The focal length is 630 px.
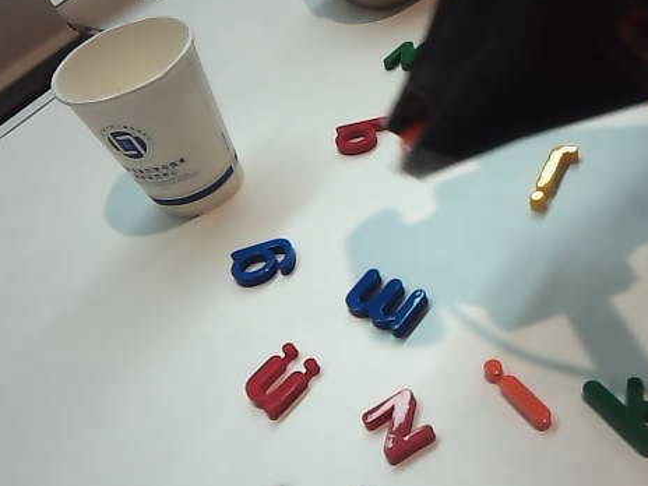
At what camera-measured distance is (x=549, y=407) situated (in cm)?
22.3

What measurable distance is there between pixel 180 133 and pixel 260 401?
141mm

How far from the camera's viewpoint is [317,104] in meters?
0.40

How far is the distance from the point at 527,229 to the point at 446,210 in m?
0.04

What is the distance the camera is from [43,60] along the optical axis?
578 mm

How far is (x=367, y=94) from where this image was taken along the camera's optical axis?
394mm

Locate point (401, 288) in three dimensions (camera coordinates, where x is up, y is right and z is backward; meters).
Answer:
(-0.020, 0.034, -0.277)

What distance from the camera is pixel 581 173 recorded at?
0.29 meters

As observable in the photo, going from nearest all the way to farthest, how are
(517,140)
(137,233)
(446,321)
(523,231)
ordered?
(517,140)
(446,321)
(523,231)
(137,233)

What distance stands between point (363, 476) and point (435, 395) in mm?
40

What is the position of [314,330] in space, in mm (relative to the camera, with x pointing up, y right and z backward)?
(-39, -4, -281)

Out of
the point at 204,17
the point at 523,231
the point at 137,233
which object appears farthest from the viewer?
the point at 204,17

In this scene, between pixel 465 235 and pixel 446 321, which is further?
pixel 465 235

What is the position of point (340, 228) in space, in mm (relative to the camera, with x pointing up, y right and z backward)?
(7, 8, -321)

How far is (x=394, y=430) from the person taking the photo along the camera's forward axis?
23.0cm

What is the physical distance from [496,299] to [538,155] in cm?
9.2

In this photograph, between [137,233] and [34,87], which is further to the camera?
[34,87]

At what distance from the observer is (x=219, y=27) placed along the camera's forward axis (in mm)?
518

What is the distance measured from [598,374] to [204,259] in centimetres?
20.1

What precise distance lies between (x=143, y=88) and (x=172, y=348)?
0.388 feet

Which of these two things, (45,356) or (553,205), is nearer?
(553,205)

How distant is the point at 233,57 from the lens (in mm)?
476

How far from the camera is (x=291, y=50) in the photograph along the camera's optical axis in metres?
0.46
